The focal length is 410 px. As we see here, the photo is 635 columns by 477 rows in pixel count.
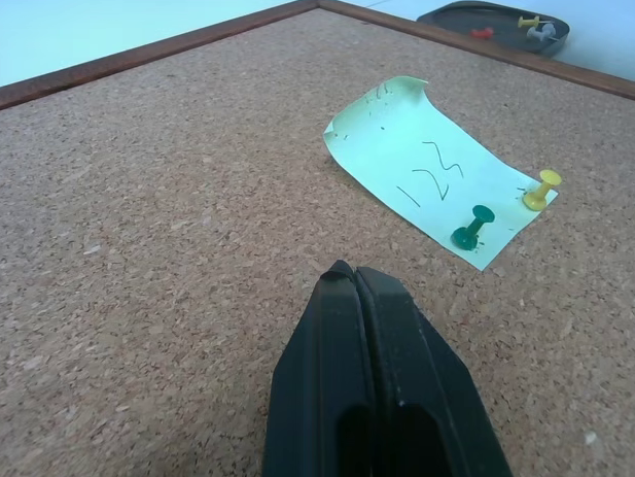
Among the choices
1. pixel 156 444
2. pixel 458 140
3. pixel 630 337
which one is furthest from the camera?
pixel 458 140

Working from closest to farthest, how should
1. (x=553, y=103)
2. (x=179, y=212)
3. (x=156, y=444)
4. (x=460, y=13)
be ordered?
(x=156, y=444)
(x=179, y=212)
(x=553, y=103)
(x=460, y=13)

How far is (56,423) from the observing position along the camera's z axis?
0.083m

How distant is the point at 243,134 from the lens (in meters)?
0.164

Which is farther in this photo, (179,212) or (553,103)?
(553,103)

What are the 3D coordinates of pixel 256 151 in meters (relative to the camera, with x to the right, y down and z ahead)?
(-0.023, -0.033, 0.156)

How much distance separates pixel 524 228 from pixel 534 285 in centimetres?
2.5

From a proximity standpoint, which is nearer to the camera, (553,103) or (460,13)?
(553,103)

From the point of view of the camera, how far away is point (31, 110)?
0.574 feet

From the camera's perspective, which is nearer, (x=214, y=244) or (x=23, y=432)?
(x=23, y=432)

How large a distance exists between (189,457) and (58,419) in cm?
3.0

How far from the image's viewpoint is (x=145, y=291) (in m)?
0.108

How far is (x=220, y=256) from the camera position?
4.63 inches

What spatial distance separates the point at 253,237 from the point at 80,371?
5.6cm

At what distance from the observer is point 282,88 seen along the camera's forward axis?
0.643 feet

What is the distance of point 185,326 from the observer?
3.97 inches

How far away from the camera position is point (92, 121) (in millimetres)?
170

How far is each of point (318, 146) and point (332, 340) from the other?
0.106 meters

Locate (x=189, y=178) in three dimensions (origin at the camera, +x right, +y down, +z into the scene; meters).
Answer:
(-0.045, -0.021, 0.143)

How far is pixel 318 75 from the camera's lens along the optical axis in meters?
0.207

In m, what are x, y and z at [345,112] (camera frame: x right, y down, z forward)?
(0.010, -0.045, 0.144)

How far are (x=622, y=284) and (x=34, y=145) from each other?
20.7 cm

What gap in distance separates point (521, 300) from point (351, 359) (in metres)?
0.068
